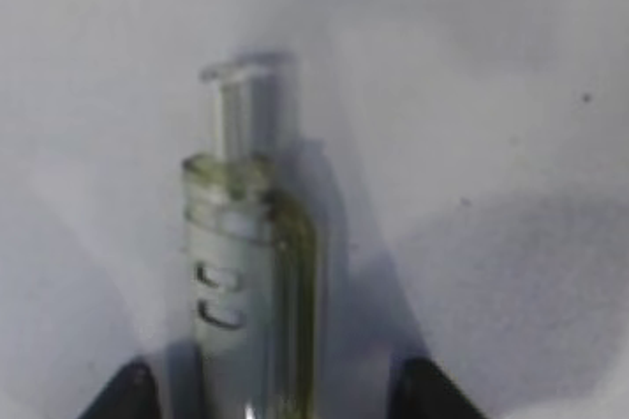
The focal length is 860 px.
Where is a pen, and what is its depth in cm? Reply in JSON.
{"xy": [252, 238], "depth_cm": 10.2}
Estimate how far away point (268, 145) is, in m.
0.106
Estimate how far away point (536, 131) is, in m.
0.106
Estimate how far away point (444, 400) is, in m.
0.104
